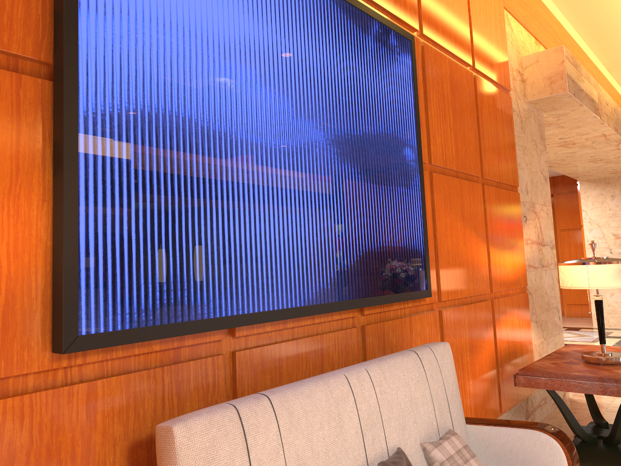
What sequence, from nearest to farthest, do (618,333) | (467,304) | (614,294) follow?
(467,304), (618,333), (614,294)

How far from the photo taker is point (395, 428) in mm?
2009

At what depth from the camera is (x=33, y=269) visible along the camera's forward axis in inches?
53.1

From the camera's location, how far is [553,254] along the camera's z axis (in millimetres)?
5106

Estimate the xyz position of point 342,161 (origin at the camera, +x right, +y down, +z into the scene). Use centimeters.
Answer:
(14, -22, 236)

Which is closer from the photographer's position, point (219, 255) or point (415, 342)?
point (219, 255)

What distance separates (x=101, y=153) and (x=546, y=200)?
457 centimetres

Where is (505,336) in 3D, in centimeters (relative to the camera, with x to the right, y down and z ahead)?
(138, 88, 380)

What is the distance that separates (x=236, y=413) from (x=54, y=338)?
53 centimetres

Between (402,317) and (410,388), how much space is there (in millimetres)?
616

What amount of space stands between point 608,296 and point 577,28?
533 cm

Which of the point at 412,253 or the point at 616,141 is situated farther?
the point at 616,141

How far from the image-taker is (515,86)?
4.71 m

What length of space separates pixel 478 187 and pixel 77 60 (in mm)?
2883

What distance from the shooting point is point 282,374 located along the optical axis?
79.0 inches

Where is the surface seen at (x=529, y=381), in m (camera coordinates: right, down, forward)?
(1.37, 1.07, 3.37)

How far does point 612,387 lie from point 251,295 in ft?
7.86

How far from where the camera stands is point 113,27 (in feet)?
5.04

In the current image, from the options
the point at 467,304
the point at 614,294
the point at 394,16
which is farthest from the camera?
the point at 614,294

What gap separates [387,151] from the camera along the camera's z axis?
105 inches

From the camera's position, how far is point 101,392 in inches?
57.2

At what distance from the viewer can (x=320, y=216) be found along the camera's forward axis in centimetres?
220

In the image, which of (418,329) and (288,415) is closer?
(288,415)
